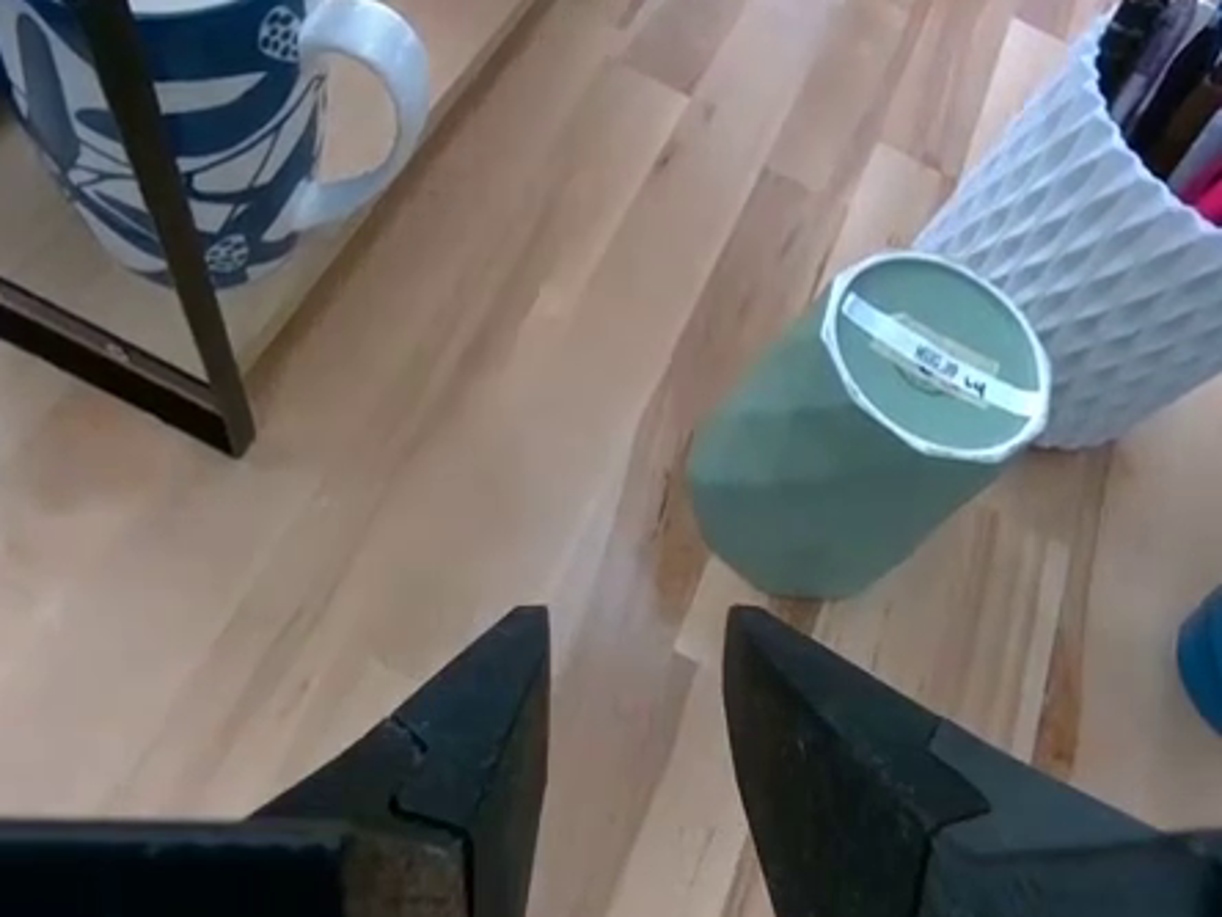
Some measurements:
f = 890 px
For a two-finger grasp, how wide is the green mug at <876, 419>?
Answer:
Just about 7.0 centimetres.
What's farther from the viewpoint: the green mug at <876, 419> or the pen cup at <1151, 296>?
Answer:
The pen cup, I'd say.
